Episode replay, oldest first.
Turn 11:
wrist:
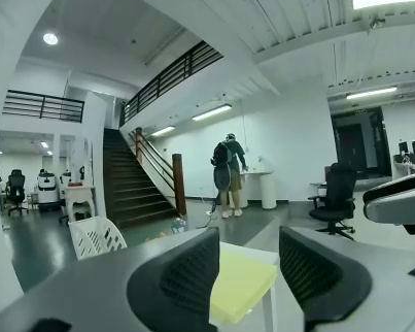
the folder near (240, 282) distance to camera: 0.44 m.
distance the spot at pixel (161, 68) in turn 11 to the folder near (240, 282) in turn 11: 7.47 m.
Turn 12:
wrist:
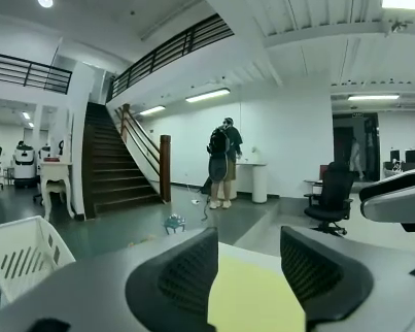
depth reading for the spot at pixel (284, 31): 1.48 m.
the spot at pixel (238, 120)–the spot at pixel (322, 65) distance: 2.11 m.
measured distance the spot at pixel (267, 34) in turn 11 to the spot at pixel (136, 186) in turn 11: 3.82 m.
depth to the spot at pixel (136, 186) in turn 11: 3.59 m.
